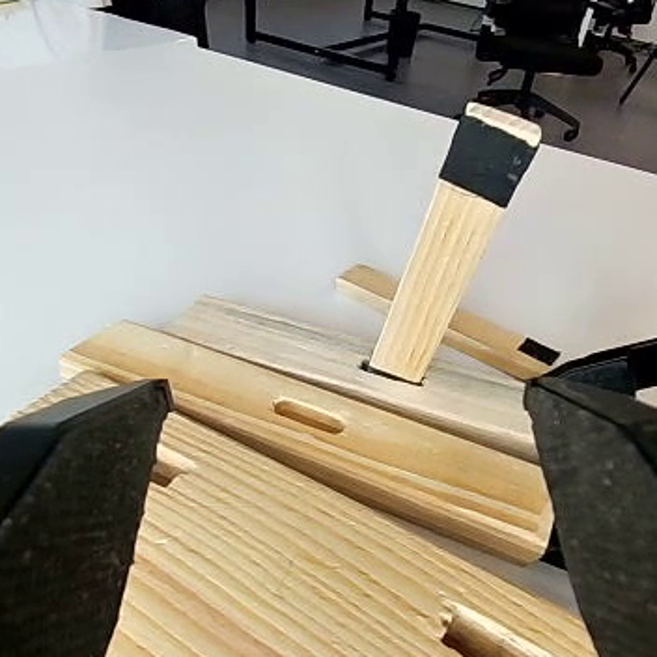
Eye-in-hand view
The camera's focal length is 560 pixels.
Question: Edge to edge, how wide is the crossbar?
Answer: Approx. 1.1 inches

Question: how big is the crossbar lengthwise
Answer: Approx. 4.7 inches

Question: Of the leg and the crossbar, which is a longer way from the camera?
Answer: The leg

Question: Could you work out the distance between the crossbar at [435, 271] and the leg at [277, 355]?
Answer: Approx. 3.5 inches

